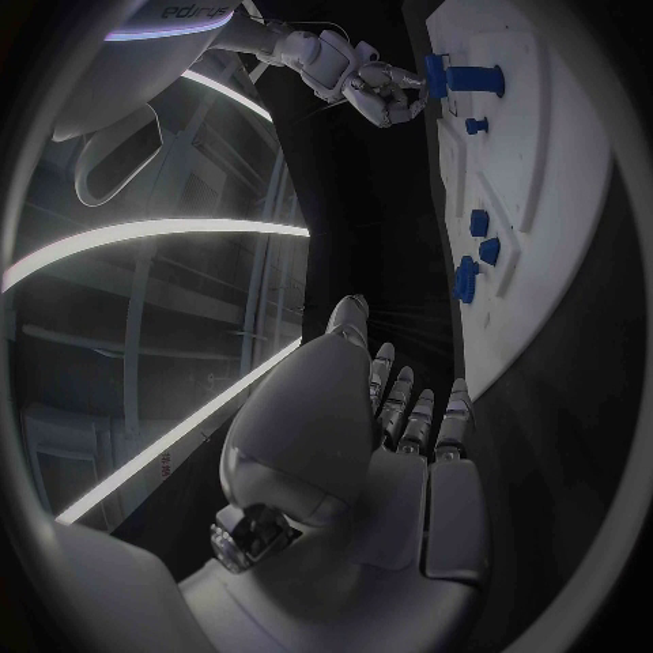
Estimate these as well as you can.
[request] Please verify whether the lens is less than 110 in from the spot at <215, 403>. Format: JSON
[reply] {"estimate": true}
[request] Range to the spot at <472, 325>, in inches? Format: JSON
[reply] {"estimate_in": 8.3}
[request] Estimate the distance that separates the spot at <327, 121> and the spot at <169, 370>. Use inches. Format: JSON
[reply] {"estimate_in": 98.4}
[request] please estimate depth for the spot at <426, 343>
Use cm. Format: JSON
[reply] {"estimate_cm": 108.3}
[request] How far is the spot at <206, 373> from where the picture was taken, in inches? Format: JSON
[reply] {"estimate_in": 77.3}
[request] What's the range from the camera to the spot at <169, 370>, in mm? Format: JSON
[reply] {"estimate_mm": 1615}
